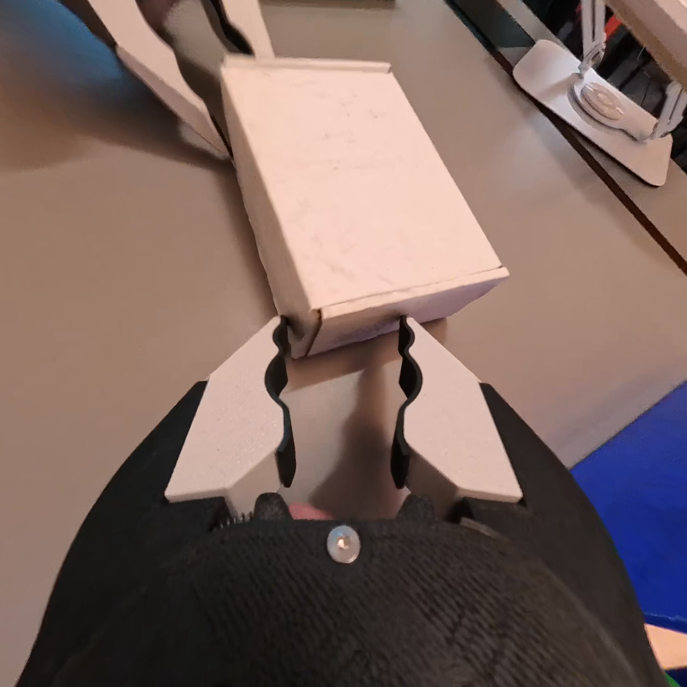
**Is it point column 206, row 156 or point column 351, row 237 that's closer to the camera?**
point column 351, row 237

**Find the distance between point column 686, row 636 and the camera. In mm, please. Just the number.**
120

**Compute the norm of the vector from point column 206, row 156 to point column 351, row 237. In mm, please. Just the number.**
135

